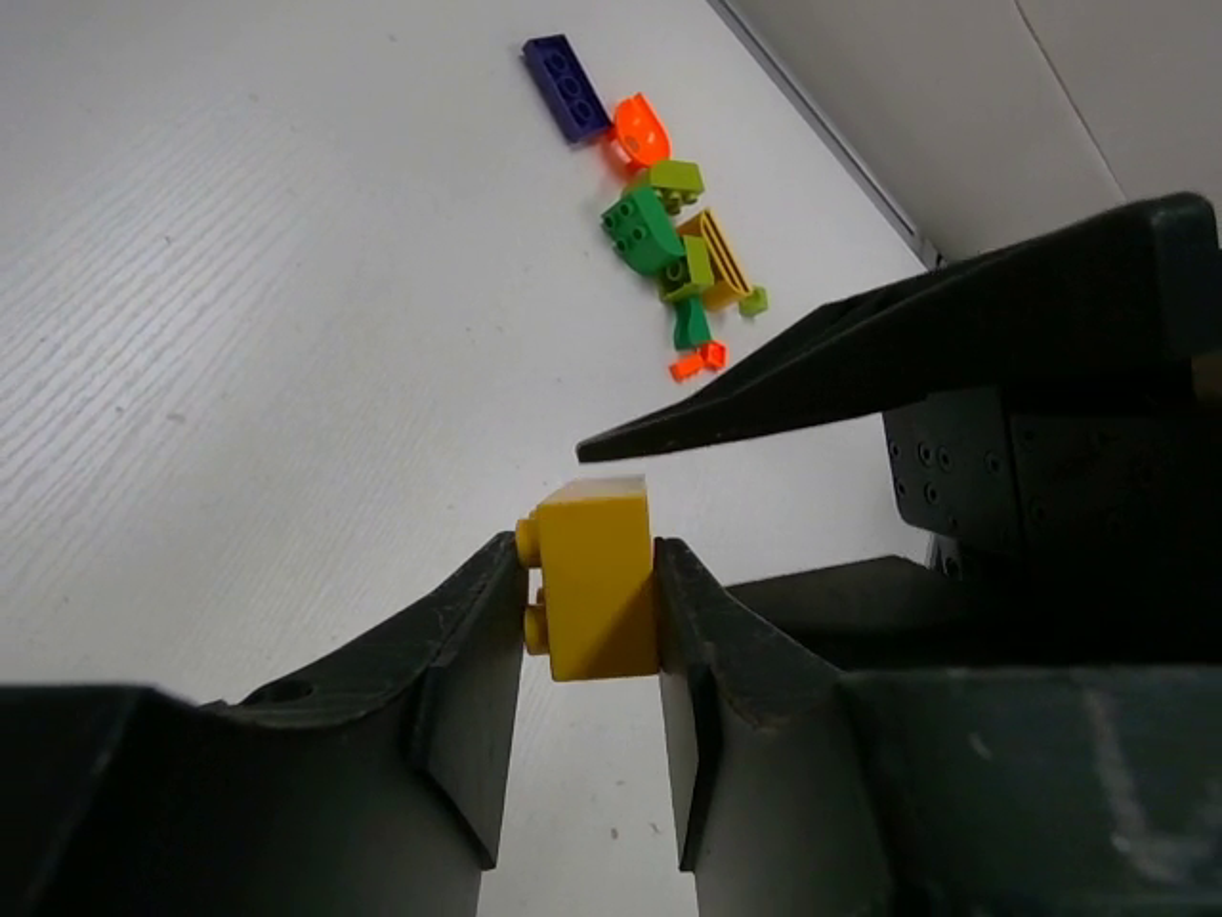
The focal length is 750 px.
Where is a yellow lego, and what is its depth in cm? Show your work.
Pixel: (732, 285)
Endpoints: (693, 216), (730, 302)
Span in pixels = sqrt((730 - 693)**2 + (302 - 216)**2) = 94 px
Physical span ~ 5.9 cm
Distance from the camera = focal length * physical span / span in pixels = 750 * 5.9 / 94 = 47.1 cm
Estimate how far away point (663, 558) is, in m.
0.133
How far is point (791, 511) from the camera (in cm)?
51.5
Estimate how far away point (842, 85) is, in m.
0.671
